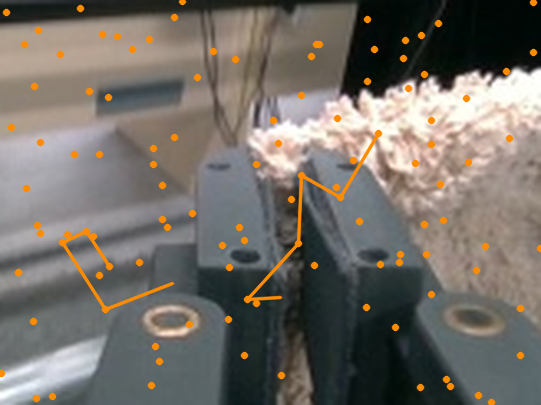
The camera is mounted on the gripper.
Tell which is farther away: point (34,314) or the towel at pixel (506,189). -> Point (34,314).
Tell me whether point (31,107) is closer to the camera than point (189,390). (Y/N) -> N.
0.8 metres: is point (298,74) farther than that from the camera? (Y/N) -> Y.
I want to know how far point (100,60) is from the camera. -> Roughly 1.44 metres.
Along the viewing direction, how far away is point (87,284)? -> Roughly 1.55 metres.
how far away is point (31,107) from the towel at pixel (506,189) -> Roughly 1.36 metres.
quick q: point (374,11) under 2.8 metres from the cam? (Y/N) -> Y.
